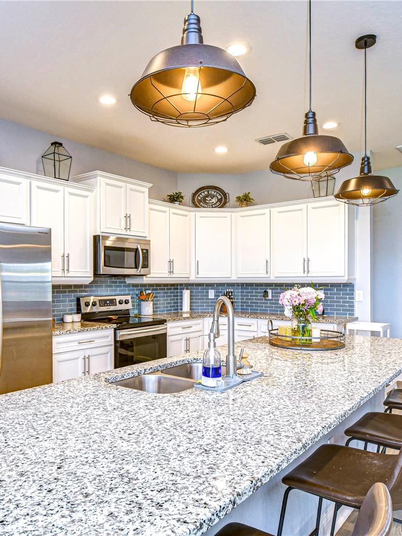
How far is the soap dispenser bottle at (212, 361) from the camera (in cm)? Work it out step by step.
Edge pixels: (211, 329), (206, 386)
Physical span ~ 24.0 cm
Apparent span = sqrt((211 - 206)**2 + (386 - 329)**2) = 57 px
Focal length ~ 440 px
Distance = focal length * physical span / apparent span = 440 * 24.0 / 57 = 185.3 cm
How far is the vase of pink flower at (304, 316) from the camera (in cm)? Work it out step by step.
Edge pixels: (302, 287), (302, 338)
Physical span ~ 34.3 cm
Apparent span = 338 - 287 = 51 px
Distance = focal length * physical span / apparent span = 440 * 34.3 / 51 = 295.9 cm
